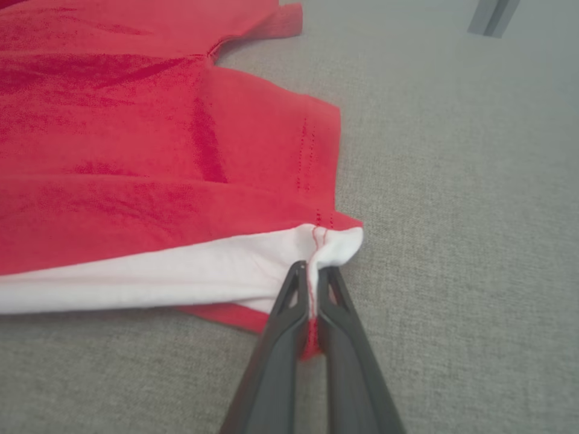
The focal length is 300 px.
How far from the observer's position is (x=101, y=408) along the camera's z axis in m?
0.092

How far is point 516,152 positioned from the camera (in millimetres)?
164

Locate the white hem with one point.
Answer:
(312, 271)

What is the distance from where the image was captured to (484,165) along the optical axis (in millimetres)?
156

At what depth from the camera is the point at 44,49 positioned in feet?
0.565

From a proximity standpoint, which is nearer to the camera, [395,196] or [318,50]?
[395,196]

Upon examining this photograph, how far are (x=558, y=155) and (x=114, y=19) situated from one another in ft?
0.948

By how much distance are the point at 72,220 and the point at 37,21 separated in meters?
0.155

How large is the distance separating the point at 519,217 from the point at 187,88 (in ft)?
0.605

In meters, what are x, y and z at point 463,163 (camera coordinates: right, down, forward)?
(0.093, -0.029, 0.156)

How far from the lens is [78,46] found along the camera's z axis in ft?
0.579

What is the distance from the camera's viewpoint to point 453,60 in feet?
0.758

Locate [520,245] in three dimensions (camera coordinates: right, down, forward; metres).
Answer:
(0.104, 0.013, 0.126)

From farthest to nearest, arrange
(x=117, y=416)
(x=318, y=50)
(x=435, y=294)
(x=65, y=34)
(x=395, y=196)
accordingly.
(x=318, y=50) > (x=65, y=34) > (x=395, y=196) > (x=435, y=294) > (x=117, y=416)

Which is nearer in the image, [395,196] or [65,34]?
[395,196]

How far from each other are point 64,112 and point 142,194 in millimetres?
77

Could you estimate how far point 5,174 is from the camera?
12.6cm

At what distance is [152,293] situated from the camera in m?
0.103
